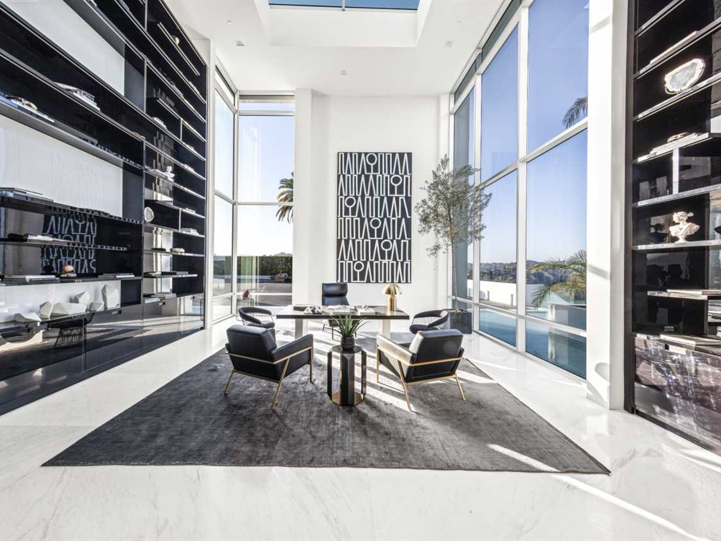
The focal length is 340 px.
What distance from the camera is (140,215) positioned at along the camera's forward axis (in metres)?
4.69

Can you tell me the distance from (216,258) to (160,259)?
5.79ft

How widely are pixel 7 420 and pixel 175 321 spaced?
2999 mm

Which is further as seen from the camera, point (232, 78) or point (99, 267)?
point (232, 78)

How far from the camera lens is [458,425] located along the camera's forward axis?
2912mm

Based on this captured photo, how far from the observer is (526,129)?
17.2 feet

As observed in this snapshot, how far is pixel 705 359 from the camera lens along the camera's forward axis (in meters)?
2.68

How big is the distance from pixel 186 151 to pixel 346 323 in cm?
495

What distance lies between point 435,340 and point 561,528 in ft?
5.08

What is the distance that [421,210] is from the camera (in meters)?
7.25

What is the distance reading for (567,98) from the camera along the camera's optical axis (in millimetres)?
4342

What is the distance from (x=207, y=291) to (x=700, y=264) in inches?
273

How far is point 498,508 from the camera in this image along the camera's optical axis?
1.94m

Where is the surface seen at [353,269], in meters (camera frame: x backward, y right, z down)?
(-8.41, -0.19, -0.02)

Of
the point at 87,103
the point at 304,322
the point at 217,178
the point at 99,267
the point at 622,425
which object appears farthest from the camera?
the point at 217,178

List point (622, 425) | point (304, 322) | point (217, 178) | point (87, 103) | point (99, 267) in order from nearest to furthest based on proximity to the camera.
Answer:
1. point (622, 425)
2. point (87, 103)
3. point (99, 267)
4. point (304, 322)
5. point (217, 178)

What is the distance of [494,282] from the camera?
243 inches

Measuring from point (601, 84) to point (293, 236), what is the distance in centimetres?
608

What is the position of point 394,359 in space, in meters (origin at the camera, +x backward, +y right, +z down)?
(-3.36, 0.32, 0.86)

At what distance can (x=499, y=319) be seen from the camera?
606 centimetres

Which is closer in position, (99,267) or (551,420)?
(551,420)

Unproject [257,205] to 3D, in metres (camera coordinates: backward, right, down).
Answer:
(-8.40, -2.56, -1.60)

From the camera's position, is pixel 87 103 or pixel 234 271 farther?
pixel 234 271
